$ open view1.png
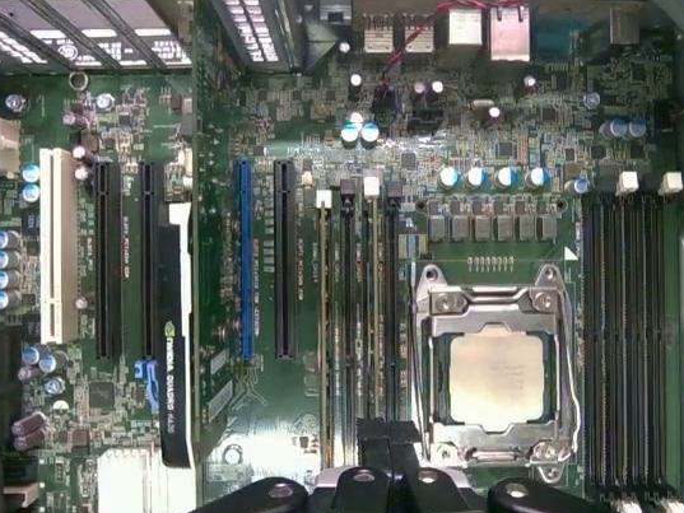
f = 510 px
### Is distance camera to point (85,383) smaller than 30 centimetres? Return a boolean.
true

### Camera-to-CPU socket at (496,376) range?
It's 22.8 centimetres away.

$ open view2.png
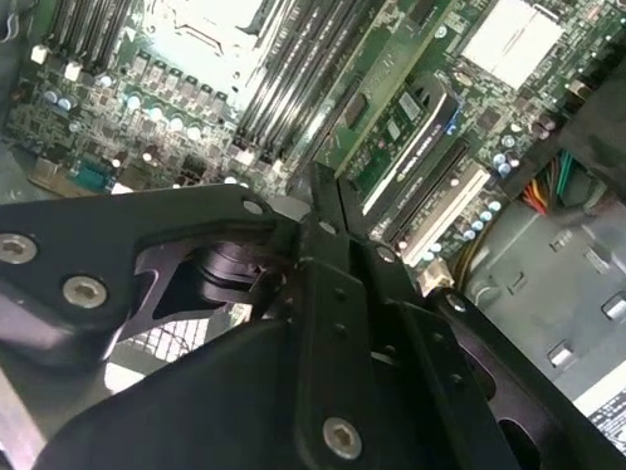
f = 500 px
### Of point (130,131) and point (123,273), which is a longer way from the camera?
Point (130,131) is more distant.

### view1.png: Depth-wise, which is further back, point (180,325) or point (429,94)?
Point (429,94) is further away.

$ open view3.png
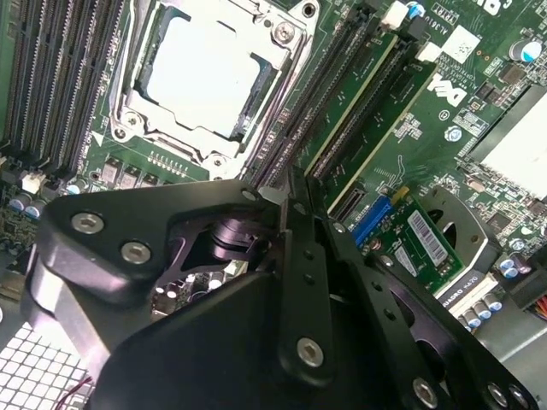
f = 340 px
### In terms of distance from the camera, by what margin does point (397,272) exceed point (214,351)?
Roughly 5.4 centimetres.

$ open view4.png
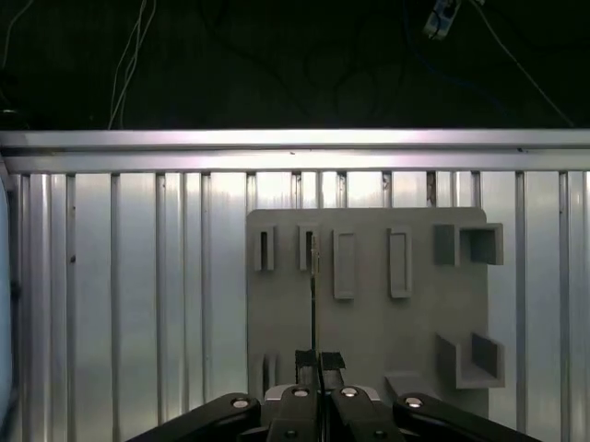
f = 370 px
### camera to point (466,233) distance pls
It's roughly 31.5 centimetres from the lens.

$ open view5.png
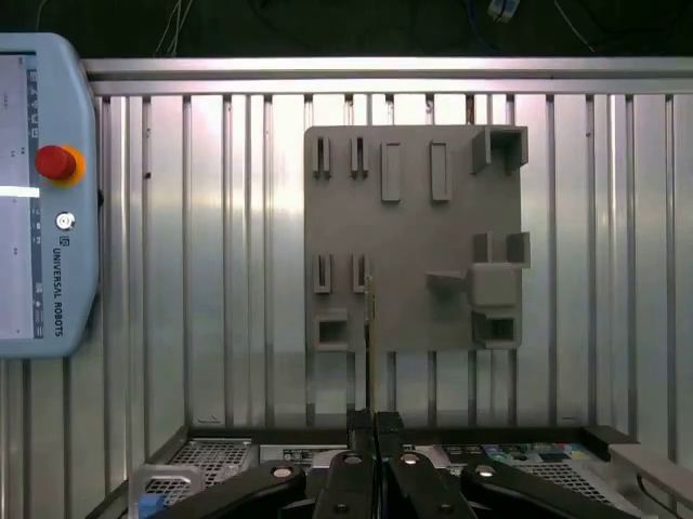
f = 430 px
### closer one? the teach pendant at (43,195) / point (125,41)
the teach pendant at (43,195)

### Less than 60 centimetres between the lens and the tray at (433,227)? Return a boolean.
true

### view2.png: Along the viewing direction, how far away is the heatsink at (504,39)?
I'd say 28.6 centimetres.

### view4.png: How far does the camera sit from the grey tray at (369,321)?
About 31.3 centimetres.

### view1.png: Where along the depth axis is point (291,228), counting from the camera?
Close to 23.3 centimetres.

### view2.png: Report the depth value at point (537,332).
Roughly 29.1 centimetres from the viewpoint.

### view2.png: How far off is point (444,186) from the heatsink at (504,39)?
About 10.2 centimetres.

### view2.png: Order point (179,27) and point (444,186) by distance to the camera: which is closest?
Point (179,27) is closer.

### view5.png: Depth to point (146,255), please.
Looks like 42.0 centimetres.

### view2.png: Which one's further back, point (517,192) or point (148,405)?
Point (517,192) sits farther back.

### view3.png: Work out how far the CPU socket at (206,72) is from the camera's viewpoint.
Estimated at 15.1 centimetres.

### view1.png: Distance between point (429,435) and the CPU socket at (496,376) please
I'd say 4.1 centimetres.

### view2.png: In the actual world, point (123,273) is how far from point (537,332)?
It's about 26.9 centimetres.

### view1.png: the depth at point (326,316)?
That's 23.3 centimetres.

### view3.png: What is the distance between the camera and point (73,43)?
I'd say 15.1 centimetres.

